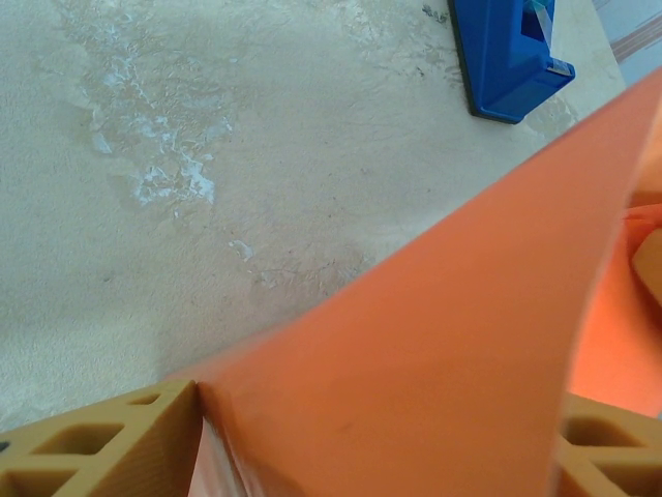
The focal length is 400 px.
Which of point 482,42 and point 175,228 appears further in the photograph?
point 482,42

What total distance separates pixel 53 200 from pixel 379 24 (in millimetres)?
273

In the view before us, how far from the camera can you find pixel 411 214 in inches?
11.67

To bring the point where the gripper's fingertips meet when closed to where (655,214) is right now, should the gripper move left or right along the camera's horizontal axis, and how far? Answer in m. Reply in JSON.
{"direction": "right", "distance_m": 0.102}

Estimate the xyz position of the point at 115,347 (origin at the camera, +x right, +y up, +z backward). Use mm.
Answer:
(-101, -48, -192)

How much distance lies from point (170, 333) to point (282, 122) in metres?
0.148

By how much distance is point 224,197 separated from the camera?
9.22 inches

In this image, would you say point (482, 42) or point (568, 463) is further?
point (482, 42)

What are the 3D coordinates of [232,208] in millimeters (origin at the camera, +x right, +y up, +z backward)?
(-55, 22, -235)

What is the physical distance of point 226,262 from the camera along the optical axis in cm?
22.6

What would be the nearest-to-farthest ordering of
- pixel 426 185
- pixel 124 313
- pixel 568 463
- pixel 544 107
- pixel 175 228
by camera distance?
pixel 568 463, pixel 124 313, pixel 175 228, pixel 426 185, pixel 544 107

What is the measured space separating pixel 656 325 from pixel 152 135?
0.242 m

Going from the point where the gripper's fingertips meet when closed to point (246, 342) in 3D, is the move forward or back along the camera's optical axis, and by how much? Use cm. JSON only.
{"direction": "forward", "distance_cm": 11.8}

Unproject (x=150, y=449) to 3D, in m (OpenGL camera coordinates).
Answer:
(-0.031, -0.036, -0.070)

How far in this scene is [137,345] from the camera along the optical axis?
0.643 ft

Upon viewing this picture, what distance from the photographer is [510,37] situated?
1.060 feet

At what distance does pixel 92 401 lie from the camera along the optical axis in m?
0.183

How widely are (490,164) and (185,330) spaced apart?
28.6 centimetres

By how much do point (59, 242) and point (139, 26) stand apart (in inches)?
5.34

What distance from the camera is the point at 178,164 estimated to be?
226 millimetres

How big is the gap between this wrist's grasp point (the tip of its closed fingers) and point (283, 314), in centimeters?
14.3

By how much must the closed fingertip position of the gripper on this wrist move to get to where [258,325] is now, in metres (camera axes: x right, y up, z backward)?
(-0.039, -0.010, -0.132)

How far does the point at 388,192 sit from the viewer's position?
0.292 metres

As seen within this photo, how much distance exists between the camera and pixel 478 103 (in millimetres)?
348

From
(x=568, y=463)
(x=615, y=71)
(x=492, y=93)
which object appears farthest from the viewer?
(x=615, y=71)

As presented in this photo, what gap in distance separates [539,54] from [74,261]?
34.3cm

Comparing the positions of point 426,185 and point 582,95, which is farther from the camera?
point 582,95
